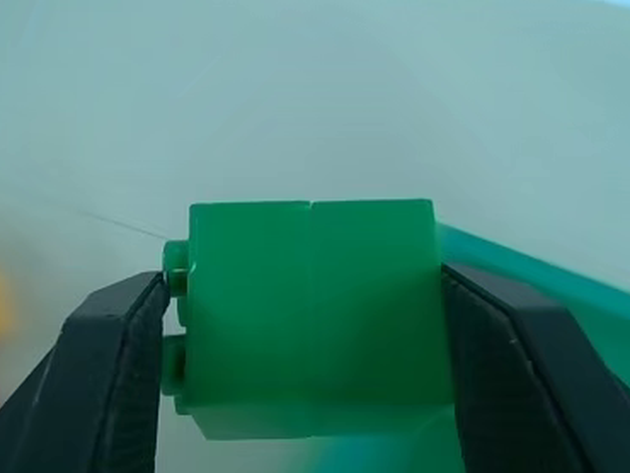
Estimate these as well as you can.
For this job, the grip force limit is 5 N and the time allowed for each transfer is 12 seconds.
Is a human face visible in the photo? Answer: No, there is no human face visible in the photo.
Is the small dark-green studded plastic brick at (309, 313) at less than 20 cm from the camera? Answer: yes
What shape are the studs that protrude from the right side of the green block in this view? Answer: The visible studs protrude from the left side of the green block, not the right.
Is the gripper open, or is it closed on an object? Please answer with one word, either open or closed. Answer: Closed
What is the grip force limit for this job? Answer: 5 N
